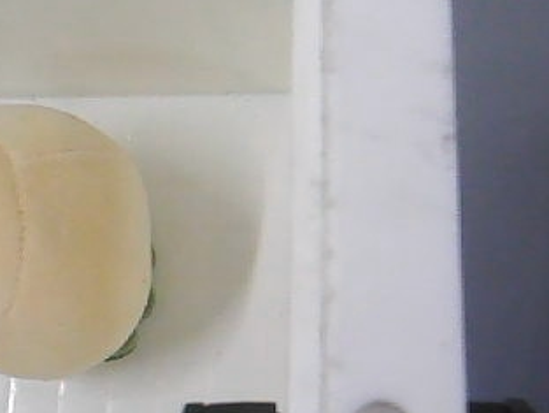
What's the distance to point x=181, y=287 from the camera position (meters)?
0.319 m

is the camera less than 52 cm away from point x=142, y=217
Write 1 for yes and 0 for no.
1

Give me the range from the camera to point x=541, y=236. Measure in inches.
46.1 in

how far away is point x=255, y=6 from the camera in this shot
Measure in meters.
0.268 m

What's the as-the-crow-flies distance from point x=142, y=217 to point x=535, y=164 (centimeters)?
100.9 cm

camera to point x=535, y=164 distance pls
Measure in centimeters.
120.7 cm

